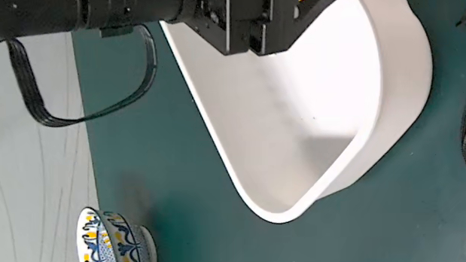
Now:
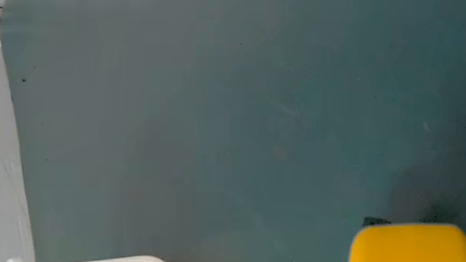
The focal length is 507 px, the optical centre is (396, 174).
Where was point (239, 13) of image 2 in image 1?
out of view
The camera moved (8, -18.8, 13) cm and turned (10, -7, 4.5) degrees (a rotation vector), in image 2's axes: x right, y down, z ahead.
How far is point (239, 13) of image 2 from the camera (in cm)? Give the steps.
Match in image 1: out of view, so can't triangulate
Estimated depth ≈ 19.5 cm
